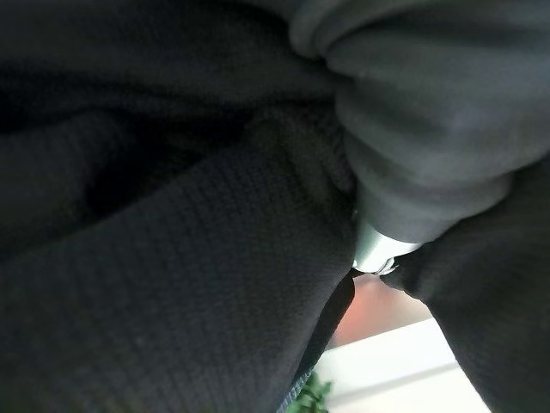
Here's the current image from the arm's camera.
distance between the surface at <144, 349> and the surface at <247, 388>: 2.6 cm
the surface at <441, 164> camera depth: 5.2 cm
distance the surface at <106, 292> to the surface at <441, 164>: 6.4 cm
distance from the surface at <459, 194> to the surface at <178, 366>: 6.5 cm
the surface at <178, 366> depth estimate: 4.7 cm
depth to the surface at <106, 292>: 4.3 cm
